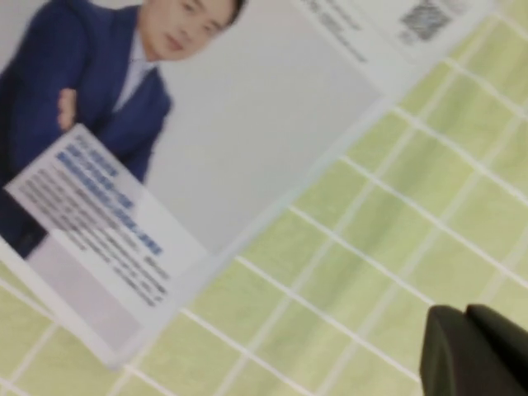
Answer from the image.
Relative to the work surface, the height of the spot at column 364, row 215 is 0 centimeters.
